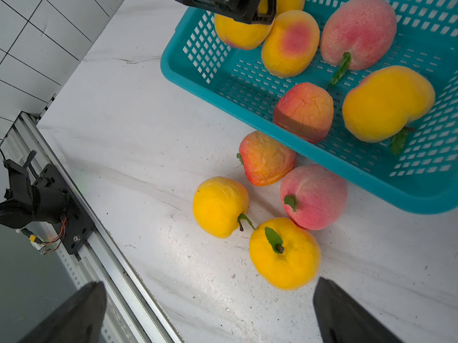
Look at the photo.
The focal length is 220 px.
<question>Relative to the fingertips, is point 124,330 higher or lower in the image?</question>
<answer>Lower.</answer>
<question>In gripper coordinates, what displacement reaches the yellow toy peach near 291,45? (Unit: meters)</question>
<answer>0.107 meters to the right, 0.094 meters up and 0.266 meters forward.</answer>
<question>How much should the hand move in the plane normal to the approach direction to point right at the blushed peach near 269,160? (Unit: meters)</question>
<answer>0.075 meters to the right and 0.026 meters down.</answer>
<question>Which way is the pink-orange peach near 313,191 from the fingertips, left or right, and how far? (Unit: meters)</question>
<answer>0.113 meters to the right.</answer>
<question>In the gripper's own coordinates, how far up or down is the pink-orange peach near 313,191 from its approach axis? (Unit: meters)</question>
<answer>0.040 meters down.</answer>
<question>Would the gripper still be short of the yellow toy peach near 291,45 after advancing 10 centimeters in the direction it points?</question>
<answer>Yes.</answer>
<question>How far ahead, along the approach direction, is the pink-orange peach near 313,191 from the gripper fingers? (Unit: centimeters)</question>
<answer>14.4 centimeters.</answer>
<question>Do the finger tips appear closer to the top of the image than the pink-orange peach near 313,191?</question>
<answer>No.</answer>
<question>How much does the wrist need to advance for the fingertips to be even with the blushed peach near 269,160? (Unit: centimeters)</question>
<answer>19.0 centimeters.</answer>
